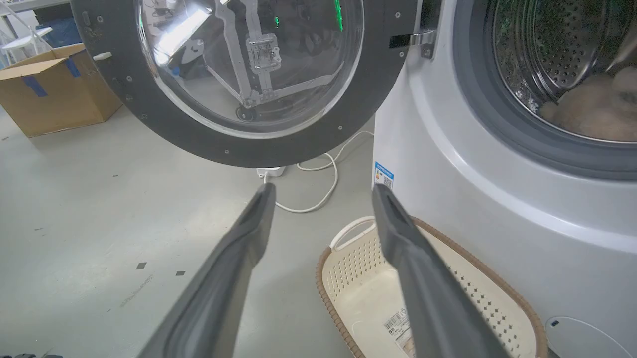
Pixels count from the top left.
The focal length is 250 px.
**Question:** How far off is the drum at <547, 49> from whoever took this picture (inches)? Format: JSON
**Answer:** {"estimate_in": 21.1}

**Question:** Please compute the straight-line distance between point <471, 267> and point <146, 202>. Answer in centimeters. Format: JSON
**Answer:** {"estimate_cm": 94.4}

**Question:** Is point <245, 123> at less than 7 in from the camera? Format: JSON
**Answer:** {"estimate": false}

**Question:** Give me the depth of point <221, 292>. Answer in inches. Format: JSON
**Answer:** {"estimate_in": 2.5}

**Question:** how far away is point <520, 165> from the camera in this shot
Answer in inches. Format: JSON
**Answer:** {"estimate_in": 13.4}

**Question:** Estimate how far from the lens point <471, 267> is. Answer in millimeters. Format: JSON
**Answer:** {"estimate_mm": 396}

